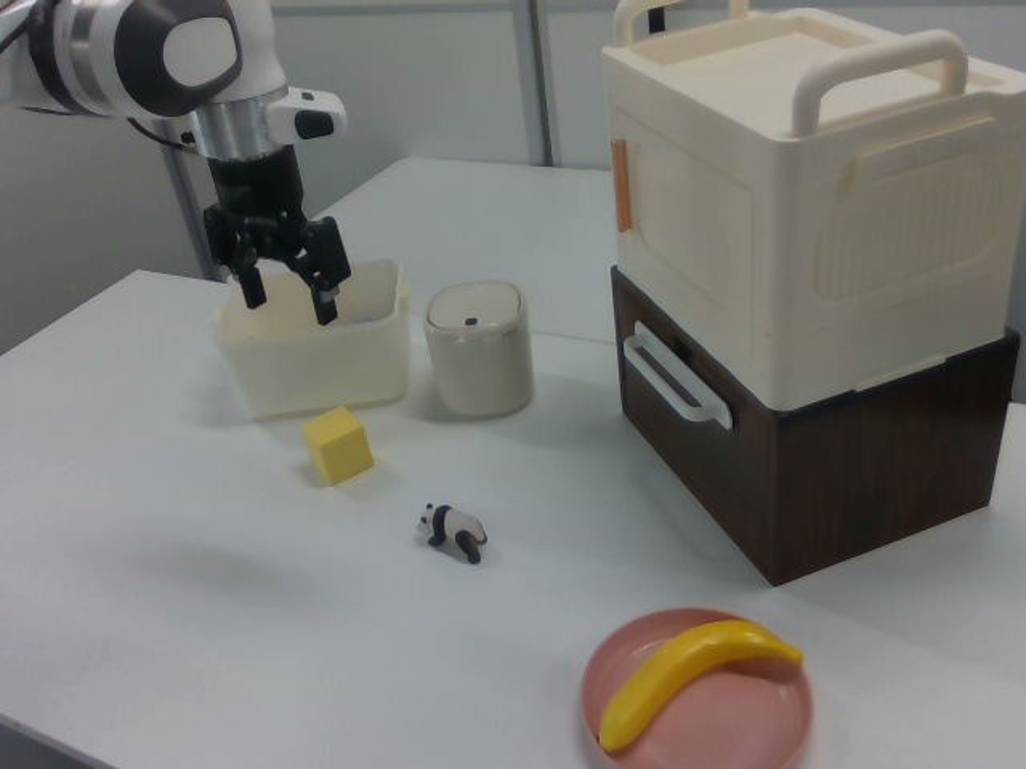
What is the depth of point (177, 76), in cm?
70.6
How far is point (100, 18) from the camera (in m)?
0.69
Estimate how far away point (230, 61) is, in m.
0.74
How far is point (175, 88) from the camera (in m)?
0.71
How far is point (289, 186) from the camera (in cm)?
85.3
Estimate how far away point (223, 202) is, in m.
0.85
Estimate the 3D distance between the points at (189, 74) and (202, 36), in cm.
3.0
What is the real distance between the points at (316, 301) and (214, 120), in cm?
18.4
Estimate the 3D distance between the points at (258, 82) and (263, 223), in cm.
13.3
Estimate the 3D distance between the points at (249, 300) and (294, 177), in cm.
15.1
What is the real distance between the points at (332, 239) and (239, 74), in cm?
15.9
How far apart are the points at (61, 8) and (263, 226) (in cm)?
24.0
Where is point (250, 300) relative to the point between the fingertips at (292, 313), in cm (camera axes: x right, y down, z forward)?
-4.3, -1.3, 1.0
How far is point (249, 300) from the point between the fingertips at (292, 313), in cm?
4.7
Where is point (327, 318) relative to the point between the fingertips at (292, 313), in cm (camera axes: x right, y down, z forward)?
4.1, 0.7, -3.5
